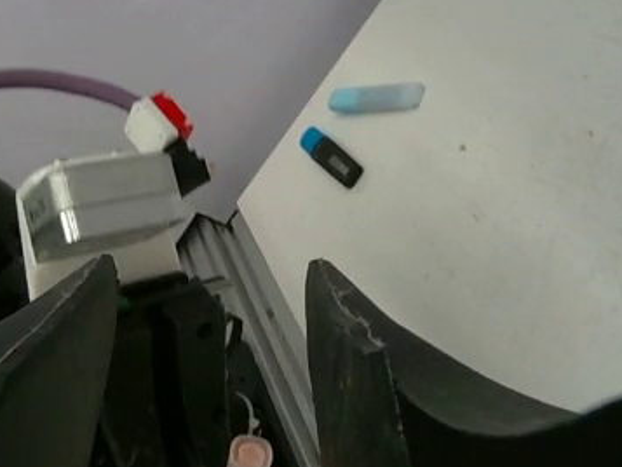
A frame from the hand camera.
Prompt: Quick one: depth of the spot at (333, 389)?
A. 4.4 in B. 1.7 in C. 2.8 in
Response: A

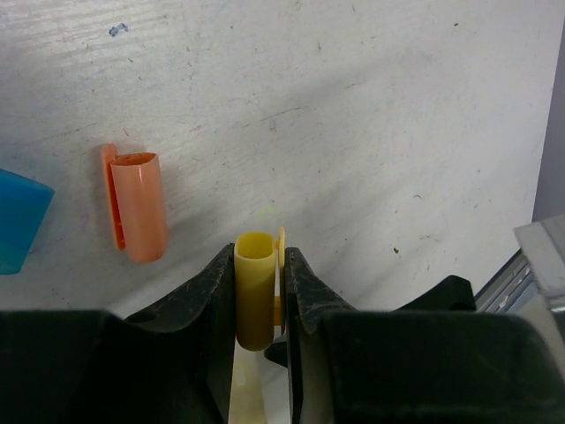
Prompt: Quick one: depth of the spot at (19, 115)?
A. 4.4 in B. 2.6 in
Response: A

